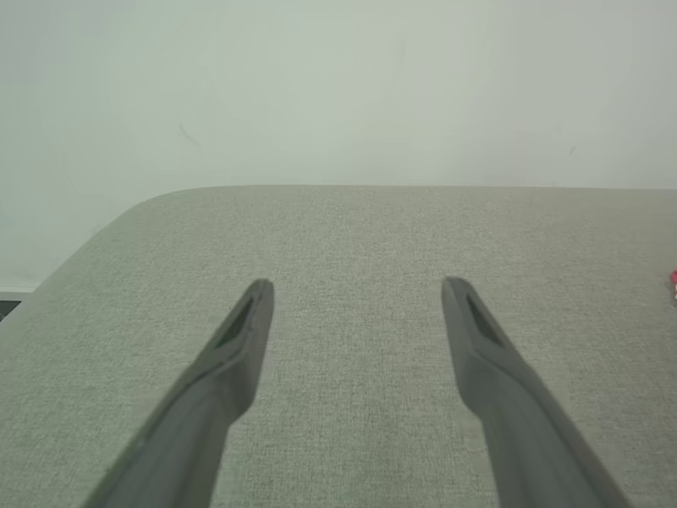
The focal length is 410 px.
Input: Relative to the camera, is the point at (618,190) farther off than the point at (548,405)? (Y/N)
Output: Y.
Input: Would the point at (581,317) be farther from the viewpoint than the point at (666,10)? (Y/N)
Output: N.
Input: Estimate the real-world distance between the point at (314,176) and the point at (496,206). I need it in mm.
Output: 321mm.
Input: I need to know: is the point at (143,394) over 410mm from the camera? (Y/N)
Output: N.
